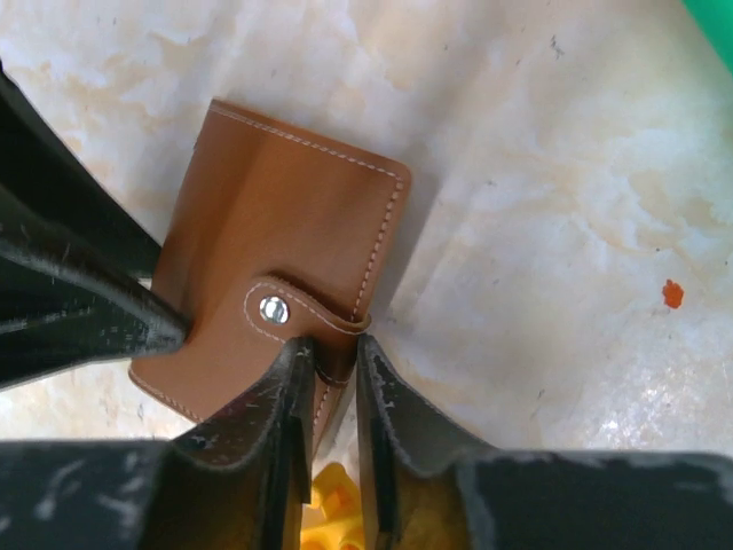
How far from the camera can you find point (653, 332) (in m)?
0.134

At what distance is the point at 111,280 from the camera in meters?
0.131

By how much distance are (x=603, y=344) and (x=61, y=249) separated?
0.469 ft

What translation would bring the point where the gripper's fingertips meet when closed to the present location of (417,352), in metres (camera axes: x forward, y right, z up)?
(0.007, 0.026, -0.003)

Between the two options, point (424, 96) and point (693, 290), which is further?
point (424, 96)

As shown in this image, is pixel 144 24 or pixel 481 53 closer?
pixel 481 53

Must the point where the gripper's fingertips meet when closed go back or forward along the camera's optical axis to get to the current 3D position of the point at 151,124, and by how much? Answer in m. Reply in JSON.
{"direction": "forward", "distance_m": 0.037}

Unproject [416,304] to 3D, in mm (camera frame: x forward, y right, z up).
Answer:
(155, 15, -9)

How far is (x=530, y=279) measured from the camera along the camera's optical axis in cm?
14.3

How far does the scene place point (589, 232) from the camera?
13.8 centimetres

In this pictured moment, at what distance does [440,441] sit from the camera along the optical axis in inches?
2.89

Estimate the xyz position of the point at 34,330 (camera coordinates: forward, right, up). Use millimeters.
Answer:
(129, -90, -15)

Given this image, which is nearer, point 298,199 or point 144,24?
point 298,199

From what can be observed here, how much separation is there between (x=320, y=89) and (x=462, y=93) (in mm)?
47

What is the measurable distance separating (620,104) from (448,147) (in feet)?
0.152

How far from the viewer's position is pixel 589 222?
0.138m

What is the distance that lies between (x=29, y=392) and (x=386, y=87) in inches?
7.99

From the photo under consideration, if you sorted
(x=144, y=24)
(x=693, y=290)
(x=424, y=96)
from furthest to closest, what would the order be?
(x=144, y=24) → (x=424, y=96) → (x=693, y=290)

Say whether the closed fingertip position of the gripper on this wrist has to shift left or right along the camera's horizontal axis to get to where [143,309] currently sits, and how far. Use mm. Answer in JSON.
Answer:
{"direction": "left", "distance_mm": 55}

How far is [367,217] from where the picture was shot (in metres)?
0.139

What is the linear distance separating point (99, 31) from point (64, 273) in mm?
128

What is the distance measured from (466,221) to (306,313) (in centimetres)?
5.5

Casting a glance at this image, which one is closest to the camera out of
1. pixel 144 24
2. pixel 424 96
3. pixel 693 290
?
pixel 693 290

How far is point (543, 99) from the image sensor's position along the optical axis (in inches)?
5.52

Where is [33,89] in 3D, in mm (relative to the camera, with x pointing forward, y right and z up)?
(206, -143, 80)

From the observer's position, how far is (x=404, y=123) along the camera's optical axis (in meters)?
0.154

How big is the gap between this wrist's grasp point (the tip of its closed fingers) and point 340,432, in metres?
0.035
